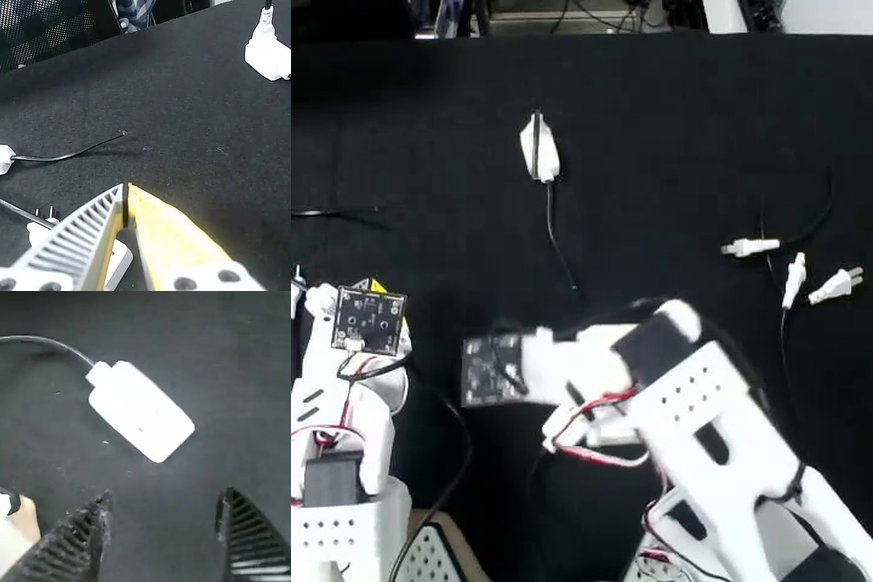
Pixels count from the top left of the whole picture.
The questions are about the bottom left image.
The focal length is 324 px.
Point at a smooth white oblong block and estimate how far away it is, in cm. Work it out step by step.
Pixel: (141, 411)
Edge pixels: (93, 366), (177, 447)
Size in the image = sqrt((177 - 93)^2 + (447 - 366)^2) = 117 px
Actual size: about 6.7 cm
Depth = focal length * actual size / size in the image = 324 * 6.7 / 117 = 18.6 cm
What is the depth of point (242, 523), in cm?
10.8
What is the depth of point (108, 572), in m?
0.230
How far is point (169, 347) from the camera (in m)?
0.172
